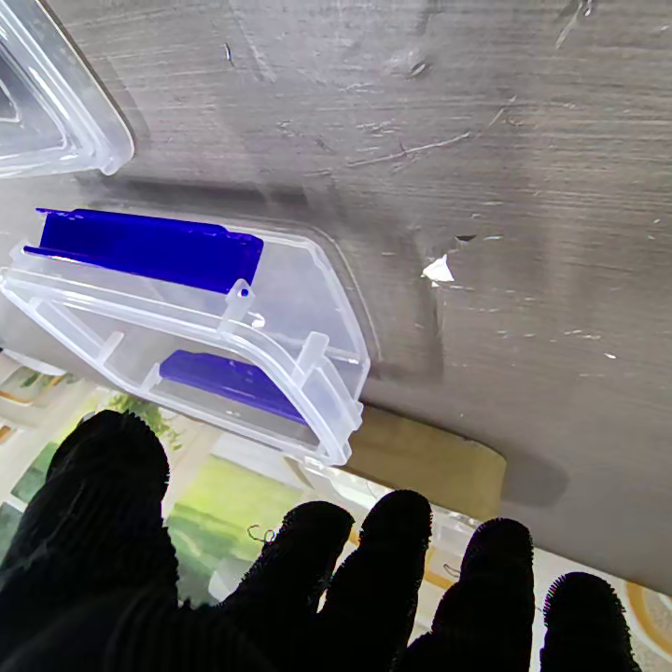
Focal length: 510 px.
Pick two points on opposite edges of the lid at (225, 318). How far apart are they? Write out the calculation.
Actual span ~ 20.3 cm
Opposite edges: (28, 245), (367, 371)
Span in pixels = sqrt((367 - 28)**2 + (371 - 245)**2) = 362 px
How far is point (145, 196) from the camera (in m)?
0.277
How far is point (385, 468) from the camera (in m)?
0.344
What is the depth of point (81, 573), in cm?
6.2
